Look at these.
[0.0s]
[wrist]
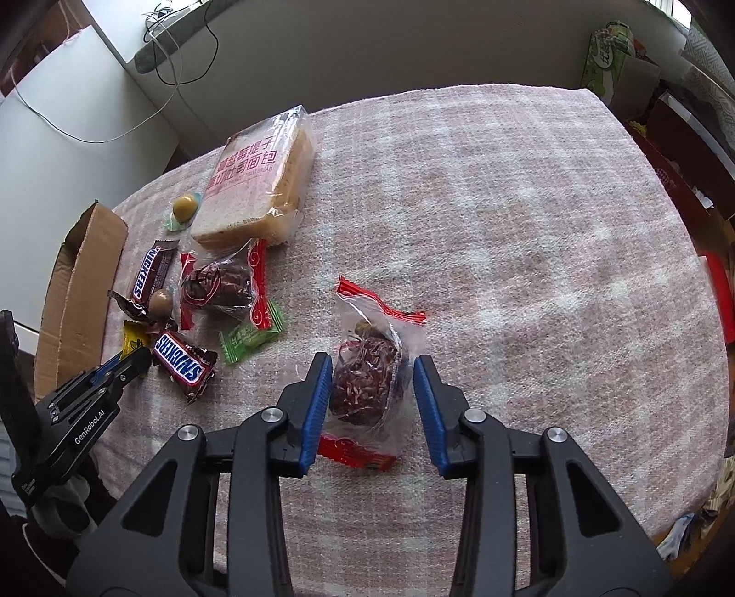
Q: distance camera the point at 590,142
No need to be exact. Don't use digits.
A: One hundred sixty-five millimetres
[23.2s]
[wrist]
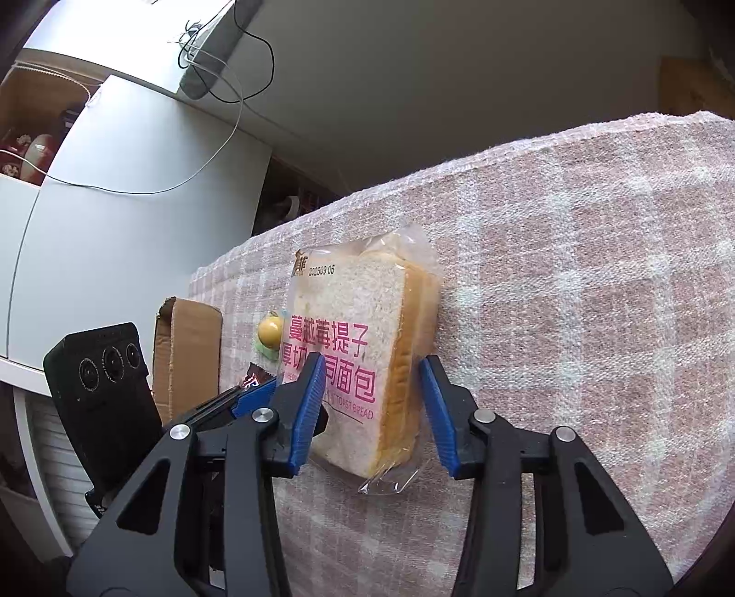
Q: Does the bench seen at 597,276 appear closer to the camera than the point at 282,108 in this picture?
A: Yes
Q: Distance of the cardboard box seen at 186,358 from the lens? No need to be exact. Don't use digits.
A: Two hundred fifty-four millimetres
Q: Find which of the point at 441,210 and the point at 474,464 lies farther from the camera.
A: The point at 441,210
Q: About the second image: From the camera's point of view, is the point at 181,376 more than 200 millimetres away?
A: Yes
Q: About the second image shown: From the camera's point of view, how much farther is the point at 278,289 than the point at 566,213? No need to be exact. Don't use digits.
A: One hundred thirty-two millimetres
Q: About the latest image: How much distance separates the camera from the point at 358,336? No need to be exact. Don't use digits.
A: One hundred thirteen millimetres
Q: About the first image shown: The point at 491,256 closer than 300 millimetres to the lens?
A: Yes
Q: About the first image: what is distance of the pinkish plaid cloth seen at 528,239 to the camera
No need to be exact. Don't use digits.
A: One hundred forty-nine millimetres
